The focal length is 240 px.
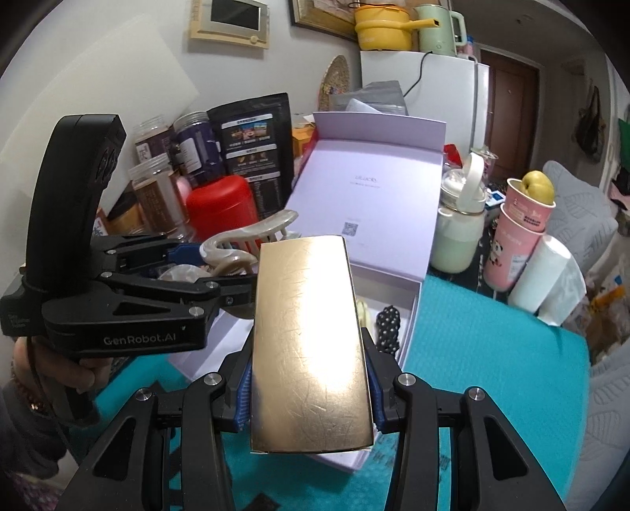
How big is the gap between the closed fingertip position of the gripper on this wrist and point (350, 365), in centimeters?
4.6

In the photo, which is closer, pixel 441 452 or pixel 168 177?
pixel 441 452

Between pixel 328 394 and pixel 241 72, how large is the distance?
25.83 inches

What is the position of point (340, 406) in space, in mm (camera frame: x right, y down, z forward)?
(11, 49, 76)

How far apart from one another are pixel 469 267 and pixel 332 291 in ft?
1.27

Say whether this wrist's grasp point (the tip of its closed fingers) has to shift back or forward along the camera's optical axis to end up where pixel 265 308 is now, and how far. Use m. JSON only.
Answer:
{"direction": "back", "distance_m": 0.026}

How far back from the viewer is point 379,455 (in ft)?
0.59

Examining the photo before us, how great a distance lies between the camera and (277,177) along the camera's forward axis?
390 millimetres

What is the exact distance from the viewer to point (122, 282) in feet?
0.31

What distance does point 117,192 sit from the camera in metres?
0.28

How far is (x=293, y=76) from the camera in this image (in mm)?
567

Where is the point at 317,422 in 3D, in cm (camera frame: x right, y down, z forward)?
(0.3, 5.5, 7.4)

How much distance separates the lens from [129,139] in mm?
264

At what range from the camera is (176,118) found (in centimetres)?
33.3

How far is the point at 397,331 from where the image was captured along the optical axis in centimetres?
26.2

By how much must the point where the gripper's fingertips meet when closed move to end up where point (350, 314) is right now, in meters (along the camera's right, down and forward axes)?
(0.015, -0.018, -0.032)

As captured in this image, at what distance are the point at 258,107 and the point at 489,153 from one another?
66.1cm

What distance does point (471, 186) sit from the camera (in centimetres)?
25.1

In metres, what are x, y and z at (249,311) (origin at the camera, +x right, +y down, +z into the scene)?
(-0.042, 0.030, 0.162)

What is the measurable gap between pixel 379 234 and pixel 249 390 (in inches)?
10.48

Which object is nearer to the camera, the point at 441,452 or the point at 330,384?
the point at 330,384

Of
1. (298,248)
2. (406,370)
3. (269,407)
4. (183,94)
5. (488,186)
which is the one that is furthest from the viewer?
(488,186)

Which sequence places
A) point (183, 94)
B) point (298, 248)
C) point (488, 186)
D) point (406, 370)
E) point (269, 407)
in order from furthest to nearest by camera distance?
point (488, 186) → point (183, 94) → point (406, 370) → point (298, 248) → point (269, 407)

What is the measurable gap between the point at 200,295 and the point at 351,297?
2.80 inches

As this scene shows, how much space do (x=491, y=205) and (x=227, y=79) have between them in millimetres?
660

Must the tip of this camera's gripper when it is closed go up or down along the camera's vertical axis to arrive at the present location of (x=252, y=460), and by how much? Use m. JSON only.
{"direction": "down", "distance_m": 0.158}

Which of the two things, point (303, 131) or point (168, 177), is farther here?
point (303, 131)
